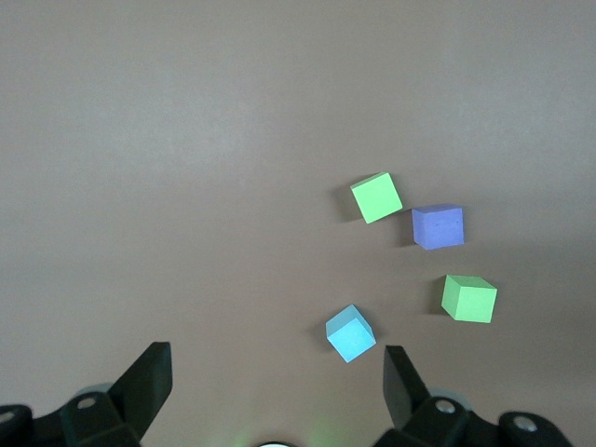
Between the light blue cube at 350,335 and the green block at 375,193, how far is it? [millimeters] Number only.
Answer:
241
Edge to edge, how wide is the light blue cube at 350,335? [millimeters] Number only.
Answer:
67
With the gripper opened to 100 millimeters, will the green block at 375,193 fit between the fingers? (Y/N)
Answer:
Y
Please tell me the depth of the light blue cube at 350,335 as seen from the camera. [millimeters] Number only.
Answer:
604
